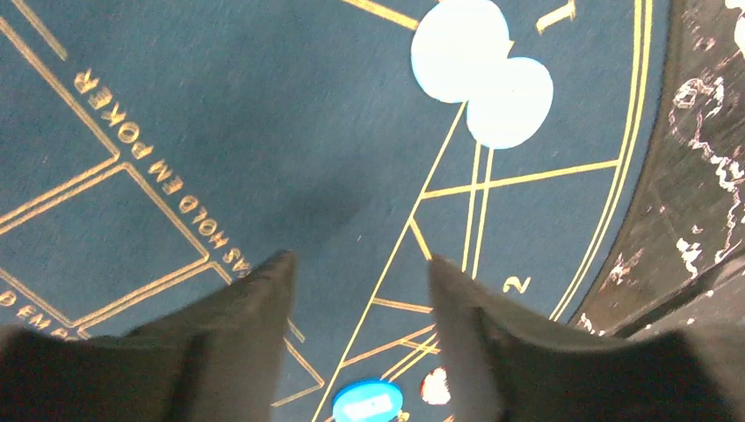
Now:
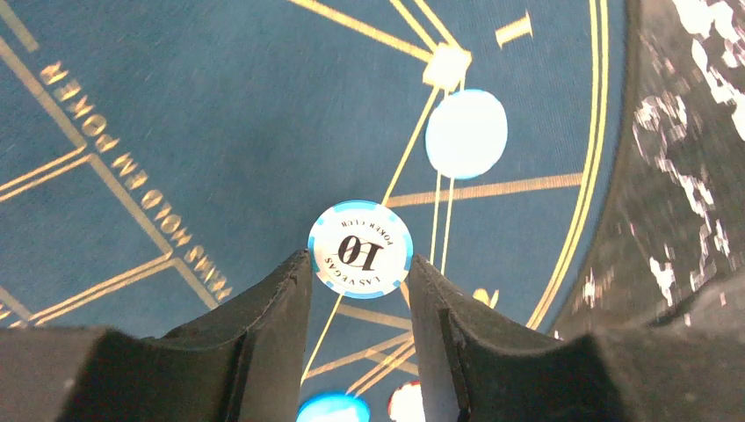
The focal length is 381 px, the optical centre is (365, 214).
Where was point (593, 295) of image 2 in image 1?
[620, 272]
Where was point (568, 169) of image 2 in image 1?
[604, 153]
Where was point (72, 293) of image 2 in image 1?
[112, 299]
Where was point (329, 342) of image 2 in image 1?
[364, 331]
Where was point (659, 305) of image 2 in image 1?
[682, 278]
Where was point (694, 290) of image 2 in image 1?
[717, 262]
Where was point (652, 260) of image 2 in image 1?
[679, 237]
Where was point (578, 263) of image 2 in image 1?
[609, 243]
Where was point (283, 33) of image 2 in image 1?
[320, 29]
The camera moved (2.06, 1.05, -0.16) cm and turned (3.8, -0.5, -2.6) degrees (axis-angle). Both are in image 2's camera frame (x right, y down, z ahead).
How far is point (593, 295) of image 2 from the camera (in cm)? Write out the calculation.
In image 1: (620, 272)
Lens distortion: small
Without the rotation = (620, 272) rotated by (-3.8, 0.5, 2.6) degrees = (625, 310)
Parallax in x = 625 - 593 = 32 px
Pixels from centre = 625 - 365 = 260 px
Depth = (focal length · move right - pixels from centre · move ahead) / parallax = (381 · 2.06 - 260 · (-0.16)) / 32 = (784.86 - (-41.6)) / 32 = 826.46 / 32 = 25.8 cm
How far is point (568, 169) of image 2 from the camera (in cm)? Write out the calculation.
In image 1: (604, 153)
Lens distortion: small
Without the rotation = (604, 153) rotated by (-3.8, 0.5, 2.6) degrees = (609, 189)
Parallax in x = 609 - 568 = 41 px
Pixels from centre = 609 - 365 = 244 px
Depth = (focal length · move right - pixels from centre · move ahead) / parallax = (381 · 2.06 - 244 · (-0.16)) / 41 = (784.86 - (-39.04)) / 41 = 823.9 / 41 = 20.1 cm
